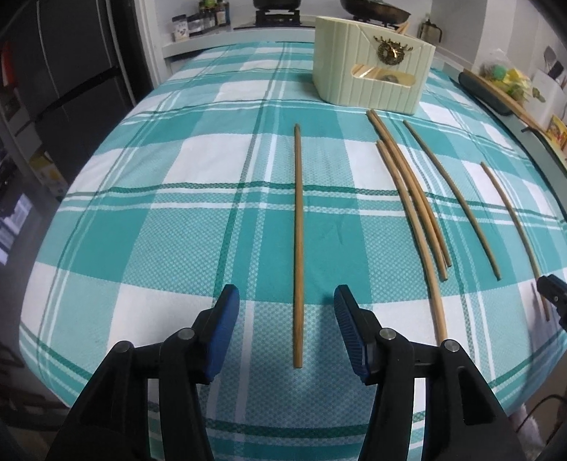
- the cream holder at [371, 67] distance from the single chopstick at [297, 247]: 250 millimeters.
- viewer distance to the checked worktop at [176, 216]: 166 millimeters.
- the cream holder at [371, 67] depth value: 217 millimeters.
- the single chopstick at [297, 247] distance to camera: 151 millimeters.
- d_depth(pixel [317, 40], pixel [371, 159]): 38 millimeters.
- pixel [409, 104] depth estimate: 259 millimeters.
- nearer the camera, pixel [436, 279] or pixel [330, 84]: Pixel [436, 279].
